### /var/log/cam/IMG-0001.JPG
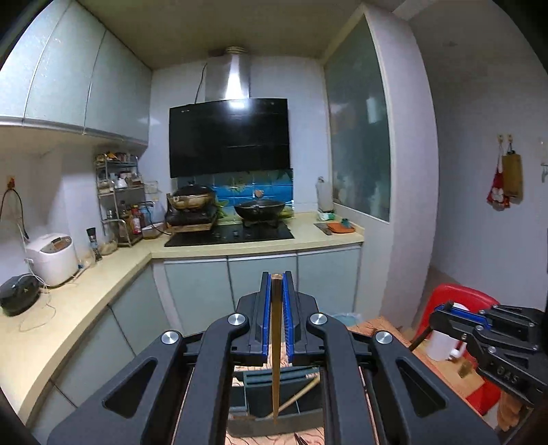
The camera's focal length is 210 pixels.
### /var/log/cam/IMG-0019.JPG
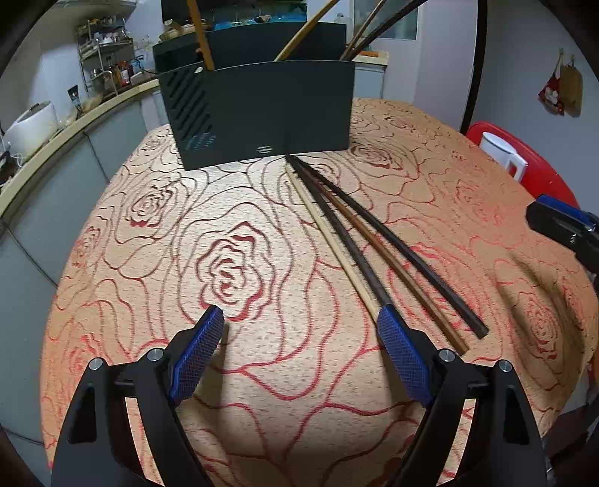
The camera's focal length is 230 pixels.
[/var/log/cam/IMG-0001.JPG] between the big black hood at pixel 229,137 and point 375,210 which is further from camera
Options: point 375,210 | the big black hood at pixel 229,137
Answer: the big black hood at pixel 229,137
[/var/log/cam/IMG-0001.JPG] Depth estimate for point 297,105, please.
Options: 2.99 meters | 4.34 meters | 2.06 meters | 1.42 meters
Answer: 1.42 meters
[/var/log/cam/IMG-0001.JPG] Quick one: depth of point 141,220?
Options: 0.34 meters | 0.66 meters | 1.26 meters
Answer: 1.26 meters
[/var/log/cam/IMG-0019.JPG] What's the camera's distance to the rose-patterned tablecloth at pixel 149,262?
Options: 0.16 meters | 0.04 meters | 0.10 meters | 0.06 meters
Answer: 0.16 meters
